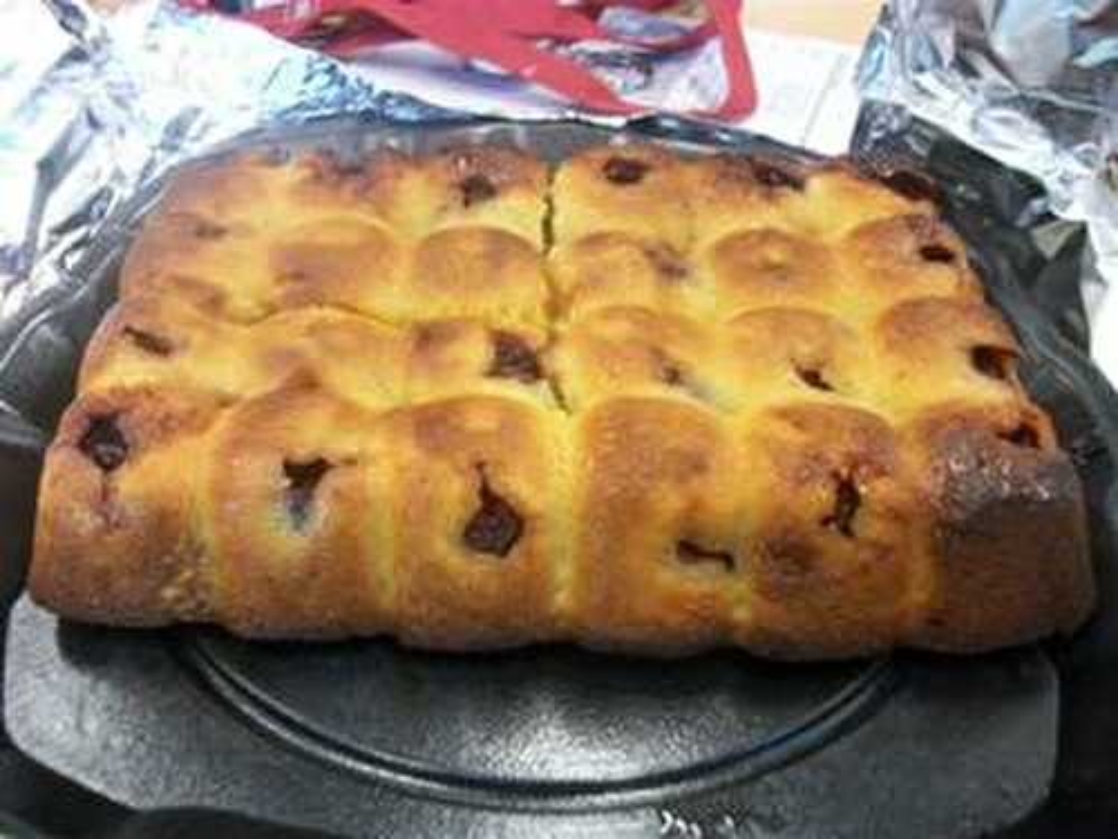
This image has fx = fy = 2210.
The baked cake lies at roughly 57.9 centimetres from the camera.
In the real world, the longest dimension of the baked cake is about 25.0 centimetres.
